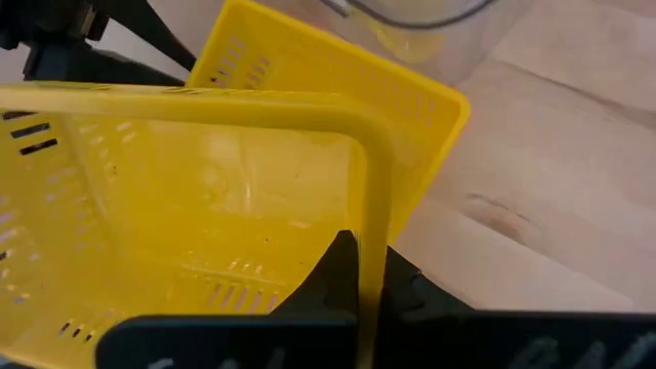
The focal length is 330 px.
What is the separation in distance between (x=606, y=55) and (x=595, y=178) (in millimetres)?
69

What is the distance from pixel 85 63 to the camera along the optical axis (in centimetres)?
18.6

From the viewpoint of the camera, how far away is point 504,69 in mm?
199

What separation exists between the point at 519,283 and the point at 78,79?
278 millimetres

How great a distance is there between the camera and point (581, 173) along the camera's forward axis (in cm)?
18.5

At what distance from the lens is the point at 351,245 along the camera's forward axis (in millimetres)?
92

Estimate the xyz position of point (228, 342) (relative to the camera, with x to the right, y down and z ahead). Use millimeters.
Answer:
(-10, 16, 35)

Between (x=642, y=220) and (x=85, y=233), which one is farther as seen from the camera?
(x=642, y=220)

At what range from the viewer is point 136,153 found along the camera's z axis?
145 millimetres

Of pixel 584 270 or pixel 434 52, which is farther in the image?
pixel 434 52

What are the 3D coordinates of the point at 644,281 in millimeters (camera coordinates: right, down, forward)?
(169, 50, 175)

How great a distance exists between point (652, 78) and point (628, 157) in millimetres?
43

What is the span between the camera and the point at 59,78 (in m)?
0.181

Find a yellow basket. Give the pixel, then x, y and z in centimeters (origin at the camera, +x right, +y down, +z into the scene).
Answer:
(205, 205), at (-5.4, 0.8, 15.1)

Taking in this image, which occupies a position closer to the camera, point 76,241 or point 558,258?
point 76,241

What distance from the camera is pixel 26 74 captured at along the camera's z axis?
7.30 inches

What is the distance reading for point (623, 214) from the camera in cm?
17.8

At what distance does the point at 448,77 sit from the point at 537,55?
51 mm
